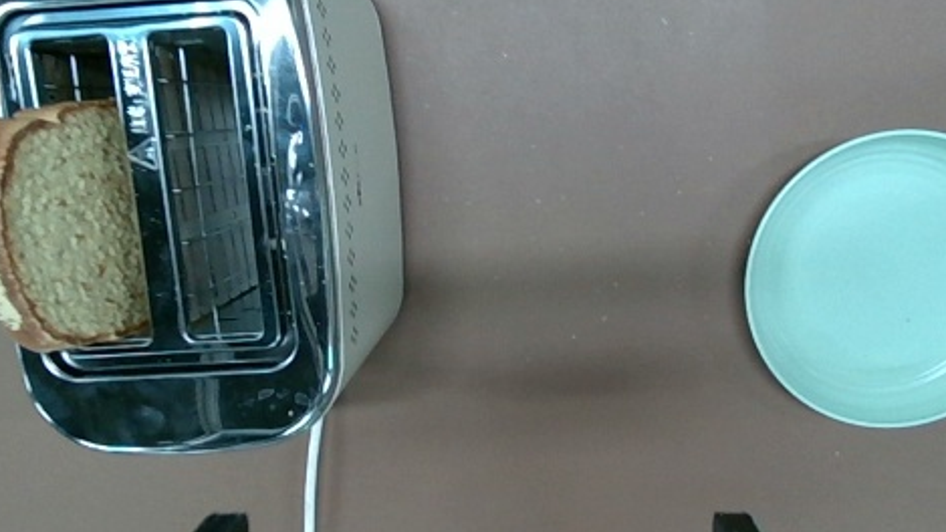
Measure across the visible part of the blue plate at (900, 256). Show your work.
Real size ≈ 19.8 cm
Opposite edges: (897, 131), (897, 426)
Size in the image = 426 − 131 = 295 px
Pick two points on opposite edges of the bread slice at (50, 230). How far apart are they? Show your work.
Real size ≈ 10.0 cm
Opposite edges: (32, 110), (68, 347)
Size in the image = √((68 − 32)² + (347 − 110)²) = 240 px
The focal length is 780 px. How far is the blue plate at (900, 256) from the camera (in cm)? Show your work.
Distance = focal length × real size ÷ size in the image = 780 × 19.8 ÷ 295 = 52.4 cm
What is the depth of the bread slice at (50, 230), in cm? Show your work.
Distance = focal length × real size ÷ size in the image = 780 × 10.0 ÷ 240 = 32.5 cm
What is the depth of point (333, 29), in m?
0.378
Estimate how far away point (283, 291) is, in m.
0.352
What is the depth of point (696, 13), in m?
0.504
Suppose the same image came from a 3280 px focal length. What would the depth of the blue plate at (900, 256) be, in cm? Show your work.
Distance = focal length × real size ÷ size in the image = 3280 × 19.8 ÷ 295 = 220.1 cm
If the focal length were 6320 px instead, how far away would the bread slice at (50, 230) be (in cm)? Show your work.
Distance = focal length × real size ÷ size in the image = 6320 × 10.0 ÷ 240 = 263.3 cm
